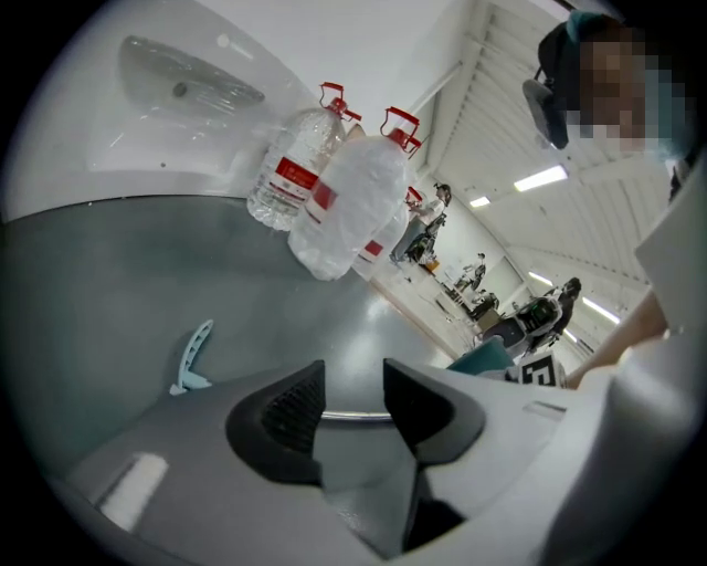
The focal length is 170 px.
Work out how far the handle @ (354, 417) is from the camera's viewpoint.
about 0.260 meters
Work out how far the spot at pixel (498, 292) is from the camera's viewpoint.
about 4.750 meters
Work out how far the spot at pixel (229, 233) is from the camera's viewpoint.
about 0.409 meters
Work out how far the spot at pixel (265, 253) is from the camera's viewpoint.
about 0.456 meters
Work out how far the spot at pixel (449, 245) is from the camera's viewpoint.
about 5.106 meters
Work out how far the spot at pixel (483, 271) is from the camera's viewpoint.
about 4.659 meters
